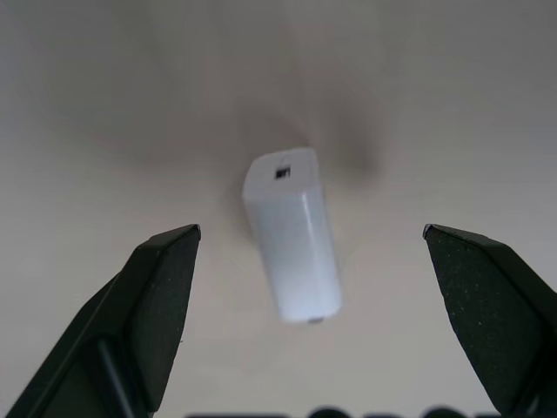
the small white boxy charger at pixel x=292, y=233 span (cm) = 6
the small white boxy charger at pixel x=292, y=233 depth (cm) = 10
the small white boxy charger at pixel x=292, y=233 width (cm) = 2
